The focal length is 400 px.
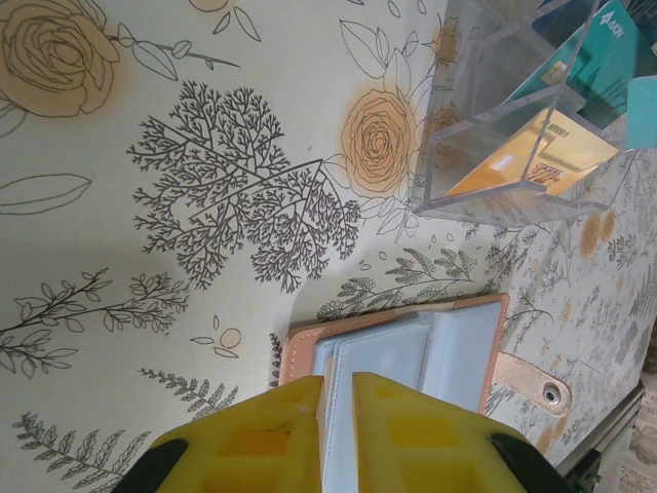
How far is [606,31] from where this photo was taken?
0.141 metres

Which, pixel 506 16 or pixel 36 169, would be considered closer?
pixel 36 169

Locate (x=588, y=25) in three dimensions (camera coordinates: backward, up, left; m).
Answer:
(-0.129, 0.072, -0.084)

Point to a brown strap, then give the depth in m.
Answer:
[539,388], 0.235 m

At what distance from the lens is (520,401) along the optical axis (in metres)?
0.312

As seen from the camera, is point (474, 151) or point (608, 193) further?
point (608, 193)

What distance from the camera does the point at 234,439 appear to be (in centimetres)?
7.1

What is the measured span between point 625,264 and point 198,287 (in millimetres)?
454

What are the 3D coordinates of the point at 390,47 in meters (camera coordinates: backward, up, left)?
(-0.148, 0.074, -0.022)

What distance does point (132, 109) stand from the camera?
0.328 feet

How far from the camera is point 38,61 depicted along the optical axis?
0.284 feet

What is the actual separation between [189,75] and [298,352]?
0.096 m

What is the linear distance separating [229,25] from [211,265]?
6.9 centimetres

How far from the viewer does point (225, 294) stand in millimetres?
128

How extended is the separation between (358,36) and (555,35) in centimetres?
7.2

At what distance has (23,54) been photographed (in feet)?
0.278

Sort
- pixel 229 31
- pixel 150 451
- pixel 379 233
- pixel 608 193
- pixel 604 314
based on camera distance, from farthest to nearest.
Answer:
pixel 604 314 > pixel 608 193 > pixel 379 233 > pixel 229 31 > pixel 150 451

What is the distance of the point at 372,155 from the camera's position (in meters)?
0.154
